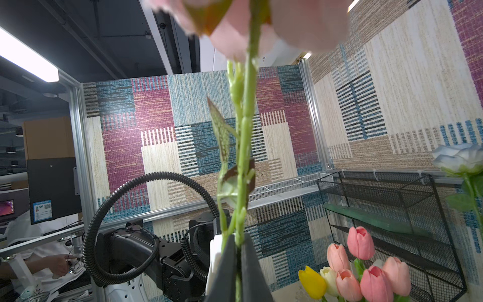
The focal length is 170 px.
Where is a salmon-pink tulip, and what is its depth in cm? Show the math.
Location: (396, 269)
Edges: (389, 280), (408, 271)
Apparent size = √((408 - 389)² + (280 - 271)²) = 21 px
Actual size ≈ 3.1 cm
Distance = focal length · actual size / apparent size = 170 · 3.1 / 21 = 25.1 cm
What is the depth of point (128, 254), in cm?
36.4
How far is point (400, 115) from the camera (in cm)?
52.8
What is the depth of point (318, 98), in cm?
85.2
